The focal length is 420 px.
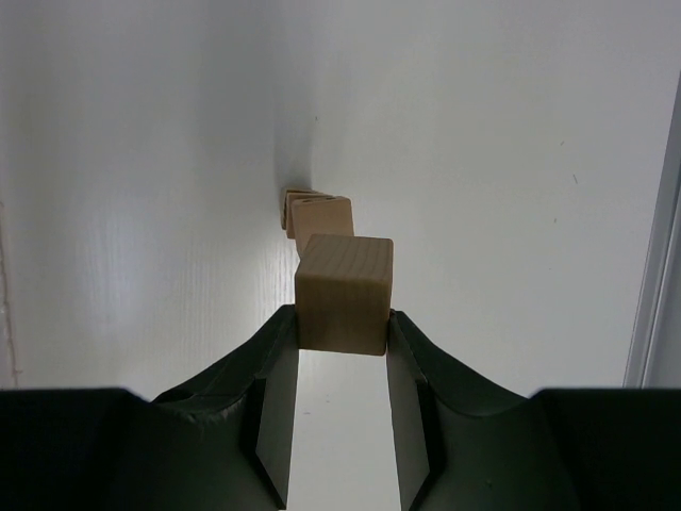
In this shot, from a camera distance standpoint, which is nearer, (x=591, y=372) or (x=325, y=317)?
(x=325, y=317)

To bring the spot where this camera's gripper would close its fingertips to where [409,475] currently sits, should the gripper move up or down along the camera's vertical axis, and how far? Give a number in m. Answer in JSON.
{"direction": "down", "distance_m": 0.028}

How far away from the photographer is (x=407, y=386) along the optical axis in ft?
0.318

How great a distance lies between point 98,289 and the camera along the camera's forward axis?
399mm

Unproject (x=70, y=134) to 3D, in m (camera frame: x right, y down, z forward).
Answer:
(-0.248, -0.112, 0.370)

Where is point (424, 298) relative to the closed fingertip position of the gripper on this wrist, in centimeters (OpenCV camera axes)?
(8.7, 2.1, 31.7)

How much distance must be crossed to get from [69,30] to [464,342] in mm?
492

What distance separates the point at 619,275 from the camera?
19.96 inches

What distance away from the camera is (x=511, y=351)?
50.0 cm

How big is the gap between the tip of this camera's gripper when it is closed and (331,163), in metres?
0.295

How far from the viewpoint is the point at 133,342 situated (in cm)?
41.5

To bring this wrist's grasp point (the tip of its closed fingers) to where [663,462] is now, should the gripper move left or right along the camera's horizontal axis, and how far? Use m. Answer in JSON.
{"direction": "right", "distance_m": 0.026}

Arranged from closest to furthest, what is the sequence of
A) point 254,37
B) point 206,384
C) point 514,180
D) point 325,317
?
point 206,384 < point 325,317 < point 254,37 < point 514,180

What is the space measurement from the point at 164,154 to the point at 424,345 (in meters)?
0.361

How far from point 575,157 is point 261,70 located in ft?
1.147

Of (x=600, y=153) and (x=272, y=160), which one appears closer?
(x=272, y=160)

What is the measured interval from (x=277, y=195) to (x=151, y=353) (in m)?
0.204

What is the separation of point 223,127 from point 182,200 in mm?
80

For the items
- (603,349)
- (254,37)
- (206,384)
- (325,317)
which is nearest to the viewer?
(206,384)

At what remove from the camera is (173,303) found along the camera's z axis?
415 mm

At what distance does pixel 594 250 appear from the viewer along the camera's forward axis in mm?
494

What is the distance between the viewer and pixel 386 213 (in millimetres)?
439

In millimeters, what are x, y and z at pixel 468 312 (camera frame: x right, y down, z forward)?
(138, 59, 479)

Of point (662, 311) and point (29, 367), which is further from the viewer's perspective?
point (662, 311)

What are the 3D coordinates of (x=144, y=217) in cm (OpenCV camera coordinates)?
(-19.4, -4.1, 39.5)

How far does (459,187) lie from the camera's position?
0.448m

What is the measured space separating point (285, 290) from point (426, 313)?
159 millimetres
